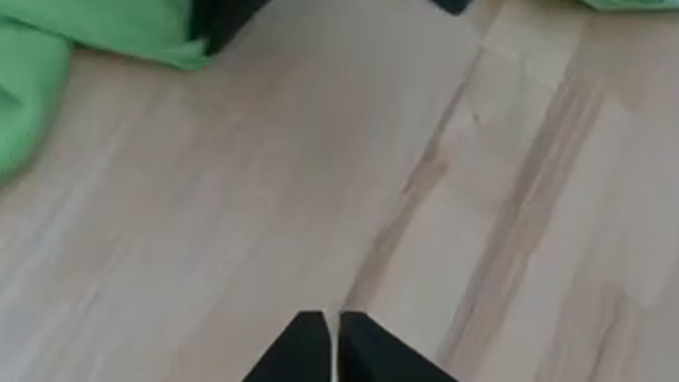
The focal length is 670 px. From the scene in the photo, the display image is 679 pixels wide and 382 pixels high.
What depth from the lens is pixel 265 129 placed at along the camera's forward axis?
11.94 inches

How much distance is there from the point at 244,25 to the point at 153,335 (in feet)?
0.496

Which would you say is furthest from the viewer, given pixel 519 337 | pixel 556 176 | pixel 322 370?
pixel 556 176

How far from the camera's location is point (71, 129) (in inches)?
10.73

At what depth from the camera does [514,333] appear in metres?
0.310

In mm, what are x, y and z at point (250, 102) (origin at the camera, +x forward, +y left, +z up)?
(305, 41, 40)

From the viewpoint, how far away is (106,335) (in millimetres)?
249

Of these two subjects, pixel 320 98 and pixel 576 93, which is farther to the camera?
pixel 576 93

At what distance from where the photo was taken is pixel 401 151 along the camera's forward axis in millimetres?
324

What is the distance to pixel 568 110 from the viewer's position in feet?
1.205

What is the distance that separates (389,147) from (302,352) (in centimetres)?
24.0

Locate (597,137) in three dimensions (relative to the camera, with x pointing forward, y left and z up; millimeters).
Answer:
(368, -134, 28)

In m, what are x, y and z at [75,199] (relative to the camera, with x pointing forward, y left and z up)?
(0.263, 0.108, -0.003)

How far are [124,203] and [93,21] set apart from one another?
0.263ft

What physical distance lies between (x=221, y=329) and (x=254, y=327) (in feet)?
0.045

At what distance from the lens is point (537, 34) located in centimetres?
37.9

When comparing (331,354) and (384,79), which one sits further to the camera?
(384,79)

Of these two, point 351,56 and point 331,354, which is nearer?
point 331,354

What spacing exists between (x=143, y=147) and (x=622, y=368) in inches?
9.57

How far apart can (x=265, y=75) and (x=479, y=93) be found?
0.112 metres

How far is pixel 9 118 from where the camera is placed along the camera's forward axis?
258 millimetres

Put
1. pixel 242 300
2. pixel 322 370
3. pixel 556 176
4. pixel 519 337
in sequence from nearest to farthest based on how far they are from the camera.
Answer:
pixel 322 370 → pixel 242 300 → pixel 519 337 → pixel 556 176

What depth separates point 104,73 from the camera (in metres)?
0.286
